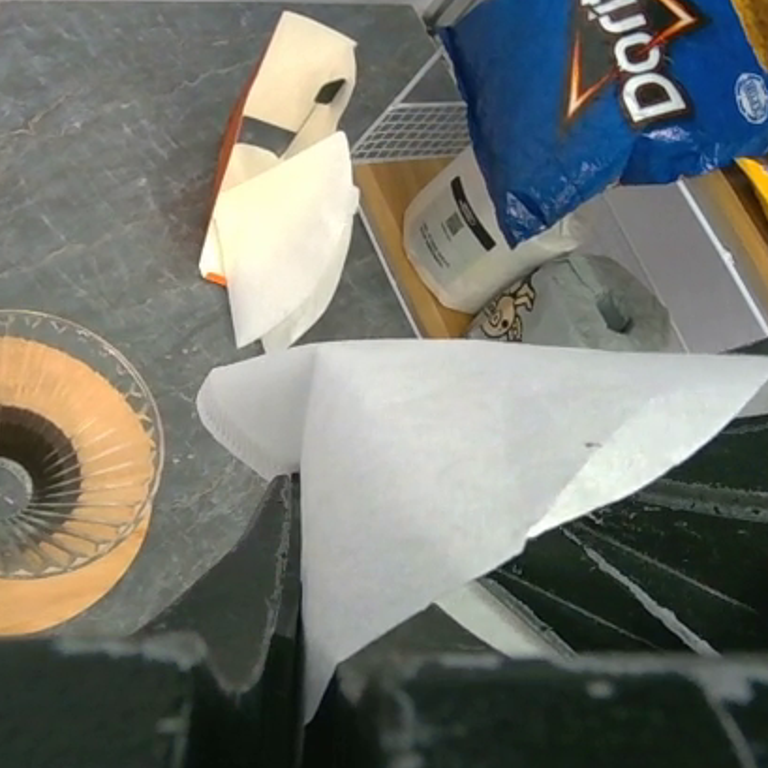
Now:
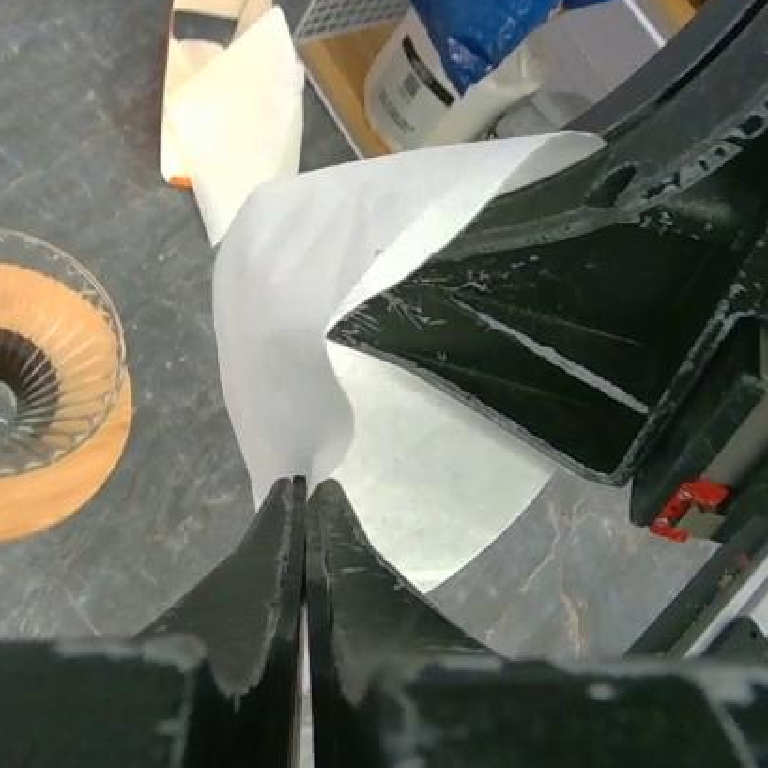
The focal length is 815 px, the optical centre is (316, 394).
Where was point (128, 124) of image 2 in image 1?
[174, 215]
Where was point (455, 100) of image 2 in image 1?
[496, 246]
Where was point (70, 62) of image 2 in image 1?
[128, 146]
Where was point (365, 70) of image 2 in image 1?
[408, 200]
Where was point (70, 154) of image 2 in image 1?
[113, 235]
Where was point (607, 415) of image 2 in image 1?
moved
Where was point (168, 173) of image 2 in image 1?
[205, 269]
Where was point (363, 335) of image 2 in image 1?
moved
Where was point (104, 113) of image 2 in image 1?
[152, 200]
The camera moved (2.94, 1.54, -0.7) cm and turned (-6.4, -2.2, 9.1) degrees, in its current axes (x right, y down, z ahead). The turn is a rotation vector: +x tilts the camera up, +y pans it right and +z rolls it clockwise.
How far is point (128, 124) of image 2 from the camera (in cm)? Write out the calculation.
Match in image 1: (174, 215)
Lens distortion: small
Without the rotation = (174, 215) rotated by (6.4, 2.2, -9.1) degrees = (168, 142)
Disparity in x = 168 - 128 = 40 px
Pixels from centre = 168 - 316 = -148 px
Depth = (focal length · move right - pixels from centre · move ahead) / disparity = (815 · 2.94 - (-148) · (-0.7)) / 40 = (2396.1 - 103.6) / 40 = 2292.5 / 40 = 57.3 cm
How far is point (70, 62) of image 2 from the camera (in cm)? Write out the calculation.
Match in image 1: (128, 146)
Lens distortion: small
Without the rotation = (128, 146) rotated by (6.4, 2.2, -9.1) degrees = (109, 78)
Disparity in x = 109 - 70 = 39 px
Pixels from centre = 109 - 316 = -207 px
Depth = (focal length · move right - pixels from centre · move ahead) / disparity = (815 · 2.94 - (-207) · (-0.7)) / 39 = (2396.1 - 144.9) / 39 = 2251.2 / 39 = 57.7 cm
